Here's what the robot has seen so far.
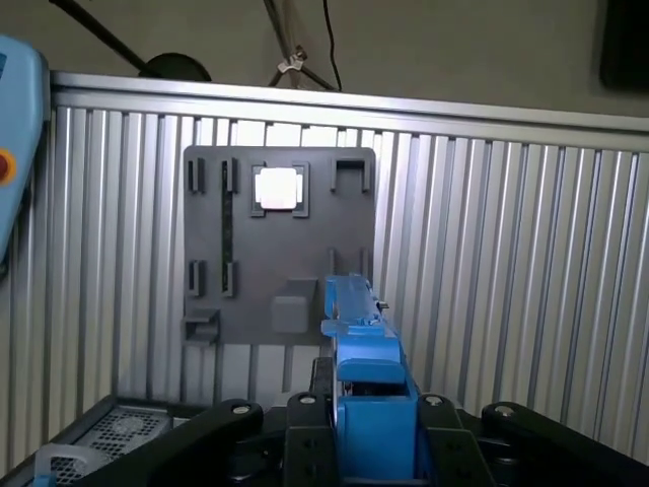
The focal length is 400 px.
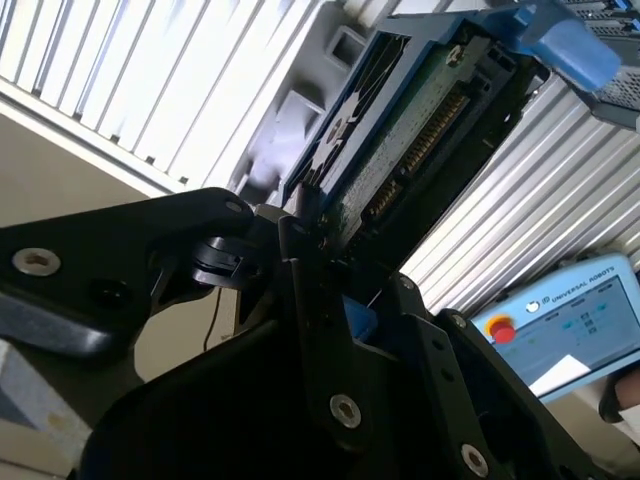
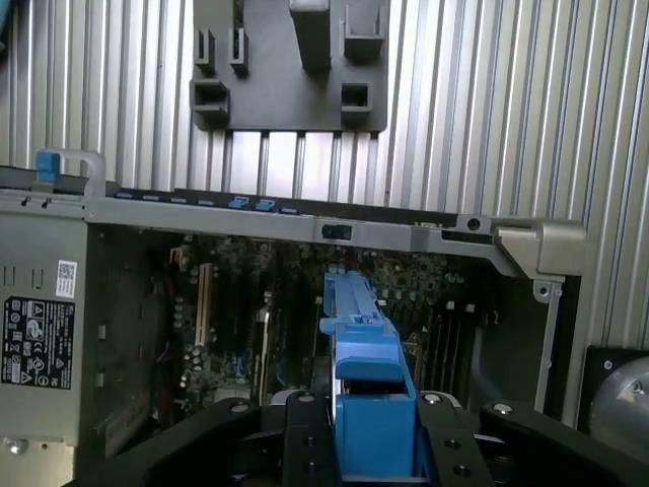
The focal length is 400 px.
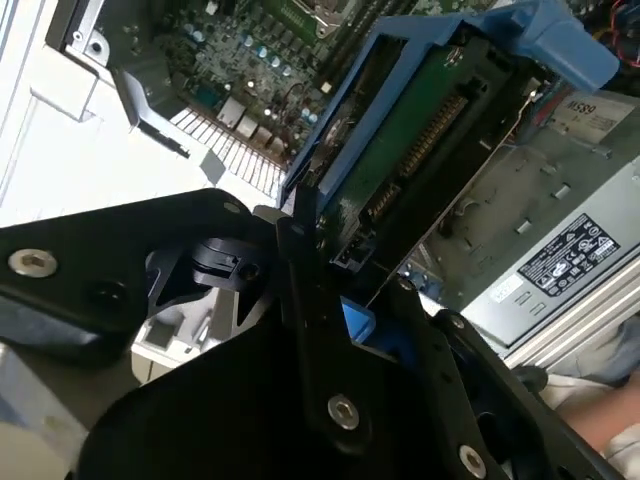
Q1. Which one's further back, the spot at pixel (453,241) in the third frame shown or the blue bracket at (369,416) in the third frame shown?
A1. The spot at pixel (453,241) in the third frame shown

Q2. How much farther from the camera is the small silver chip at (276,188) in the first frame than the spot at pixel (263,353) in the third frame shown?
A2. 60 millimeters

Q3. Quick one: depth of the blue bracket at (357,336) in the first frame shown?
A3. 132 millimeters

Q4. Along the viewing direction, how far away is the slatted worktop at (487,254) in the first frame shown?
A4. 443 millimeters

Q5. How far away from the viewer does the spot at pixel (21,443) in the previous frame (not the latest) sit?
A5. 288 millimeters

